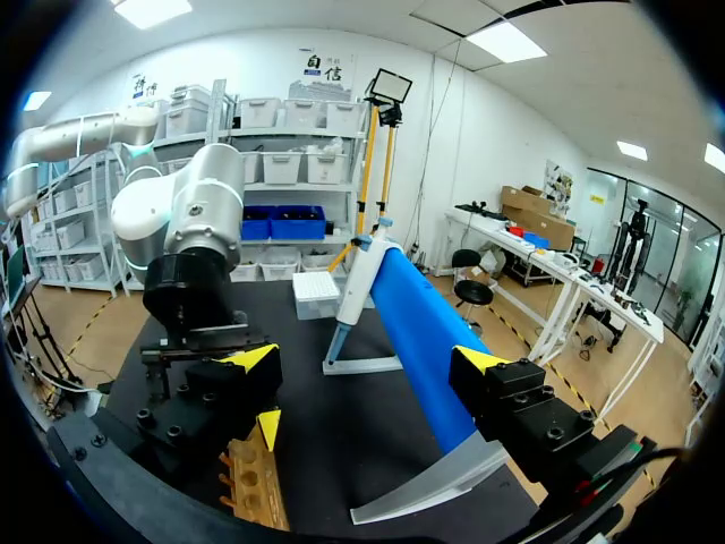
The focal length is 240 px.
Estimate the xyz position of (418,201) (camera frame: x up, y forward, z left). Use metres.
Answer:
(0.698, 2.535, -0.564)

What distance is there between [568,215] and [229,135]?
18.468 feet

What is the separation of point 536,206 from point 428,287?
3.534 m

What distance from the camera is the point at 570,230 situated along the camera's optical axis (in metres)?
2.378

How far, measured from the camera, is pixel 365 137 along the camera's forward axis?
158.4 centimetres

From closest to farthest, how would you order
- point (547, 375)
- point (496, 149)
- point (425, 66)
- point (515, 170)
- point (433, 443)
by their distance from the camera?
point (433, 443)
point (547, 375)
point (425, 66)
point (496, 149)
point (515, 170)

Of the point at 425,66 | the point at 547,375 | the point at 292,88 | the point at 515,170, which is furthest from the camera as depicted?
the point at 515,170

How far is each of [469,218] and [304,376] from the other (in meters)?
2.093

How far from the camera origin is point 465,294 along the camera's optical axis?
5.388 ft

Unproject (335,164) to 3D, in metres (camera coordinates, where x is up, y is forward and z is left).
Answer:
(0.713, 1.602, 0.226)

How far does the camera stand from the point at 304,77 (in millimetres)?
1687

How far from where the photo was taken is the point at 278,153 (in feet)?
4.641

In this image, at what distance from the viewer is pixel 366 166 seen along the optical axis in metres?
1.595

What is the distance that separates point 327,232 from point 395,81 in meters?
1.289

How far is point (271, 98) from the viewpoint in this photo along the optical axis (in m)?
1.282

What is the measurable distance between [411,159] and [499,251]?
5.305 feet

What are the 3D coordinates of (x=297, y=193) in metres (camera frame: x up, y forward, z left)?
(0.683, 2.159, 0.672)

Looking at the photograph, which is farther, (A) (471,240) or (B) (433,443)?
(A) (471,240)

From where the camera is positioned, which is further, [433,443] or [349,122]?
[349,122]

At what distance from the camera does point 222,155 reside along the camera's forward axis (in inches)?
10.46

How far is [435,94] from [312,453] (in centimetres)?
293.5

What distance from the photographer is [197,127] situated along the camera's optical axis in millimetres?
1310

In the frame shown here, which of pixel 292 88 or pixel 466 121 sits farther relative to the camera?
pixel 466 121
